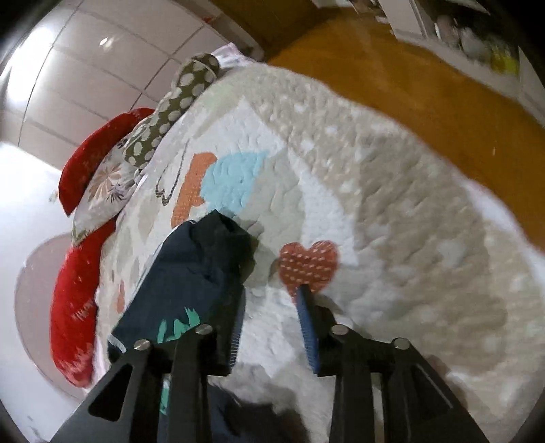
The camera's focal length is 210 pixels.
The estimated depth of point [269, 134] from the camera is 0.19 meters.
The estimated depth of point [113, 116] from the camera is 1.38 meters.
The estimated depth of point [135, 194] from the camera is 0.55 meters.
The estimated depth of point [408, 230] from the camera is 0.10 meters.
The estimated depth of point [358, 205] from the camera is 0.13 meters.
